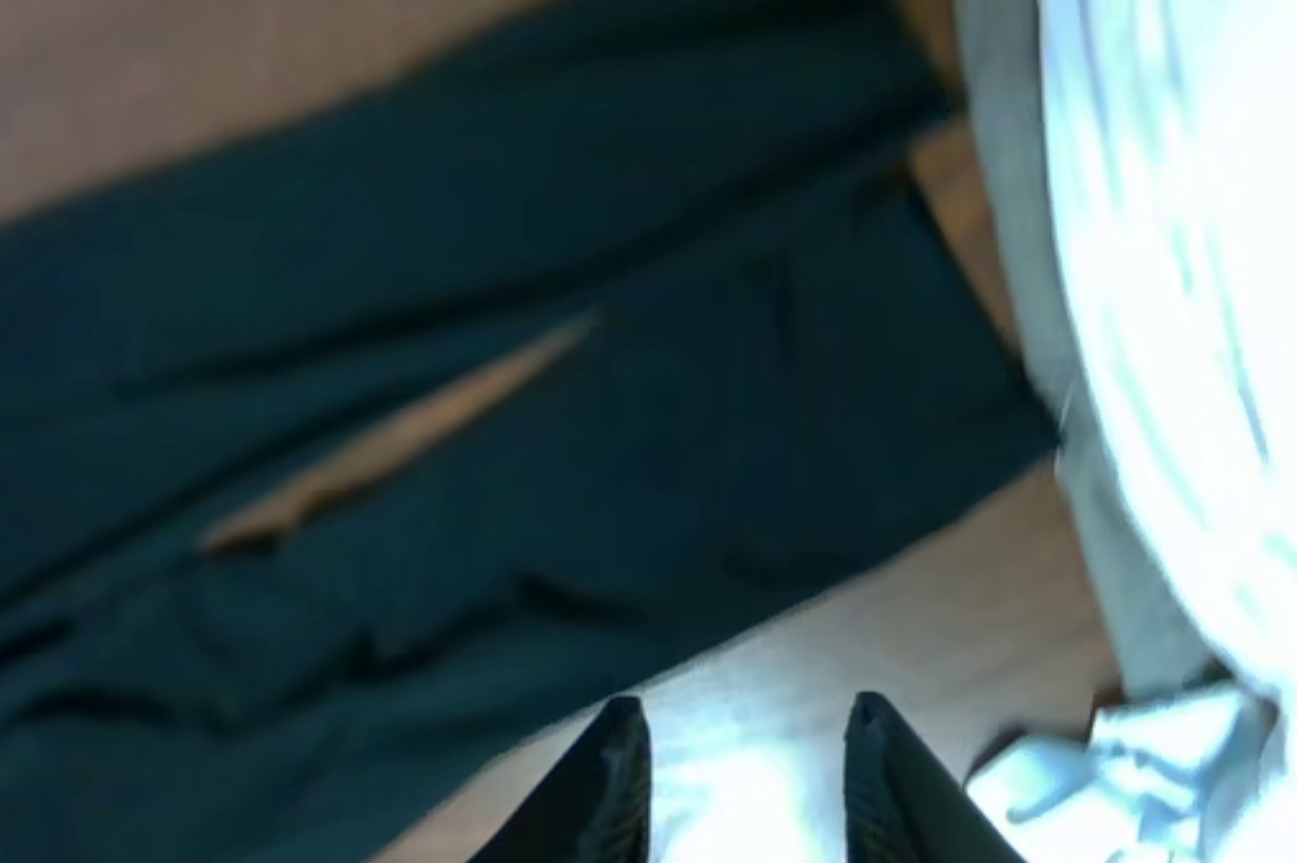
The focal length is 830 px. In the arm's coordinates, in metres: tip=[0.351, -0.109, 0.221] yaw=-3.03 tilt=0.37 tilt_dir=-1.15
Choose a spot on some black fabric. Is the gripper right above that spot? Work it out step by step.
Black fabric: pixel (218, 713)
Going straight down, the gripper lands at: (818, 502)
Error right in the picture ≈ -0.268 m
Error up in the picture ≈ -0.102 m
Picture right, in the arm's axes = (cos(yaw), sin(yaw)) = (cos(-3.03), sin(-3.03)) = (-0.994, -0.111)
Picture up, in the arm's axes = (-sin(yaw), cos(yaw)) = (0.111, -0.994)
Move = error right × picture right + error up × picture up = -0.268 × (-0.994, -0.111) + (-0.102) × (0.111, -0.994) = (0.255, 0.131) m
Target = tip + move = (0.351, -0.109) + (0.255, 0.131) = (0.606, 0.022) m
Length of the move = √(0.255² + 0.131²) = 0.287 m
Lined up (within 0.02 m)? 0.287 ≥ 0.02, so no
